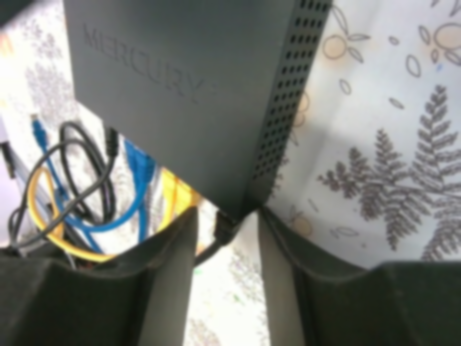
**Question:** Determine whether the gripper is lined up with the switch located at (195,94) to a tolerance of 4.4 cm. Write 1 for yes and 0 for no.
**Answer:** 0

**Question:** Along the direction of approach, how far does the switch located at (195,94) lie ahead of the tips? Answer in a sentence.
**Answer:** I'd say 2.3 cm.

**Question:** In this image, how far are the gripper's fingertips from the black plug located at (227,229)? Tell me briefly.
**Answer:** My estimate: 1.0 cm.

